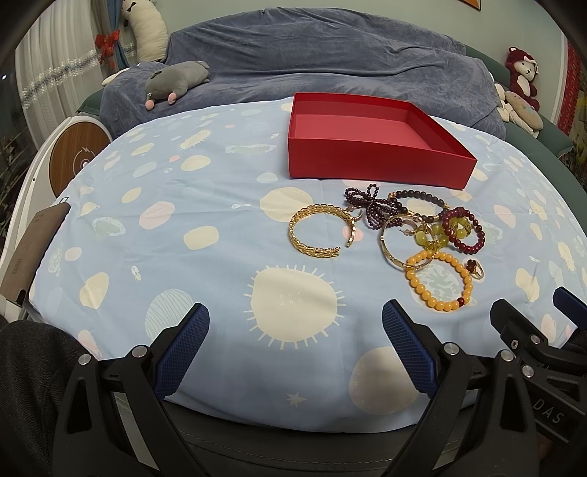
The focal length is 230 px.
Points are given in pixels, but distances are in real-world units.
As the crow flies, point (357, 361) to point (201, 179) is 26.0cm.
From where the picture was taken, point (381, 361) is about 12.2cm away.
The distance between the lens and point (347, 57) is 95.6cm.
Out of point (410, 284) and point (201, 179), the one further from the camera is point (201, 179).
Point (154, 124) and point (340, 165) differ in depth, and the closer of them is point (340, 165).
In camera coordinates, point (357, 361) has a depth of 12.4cm.
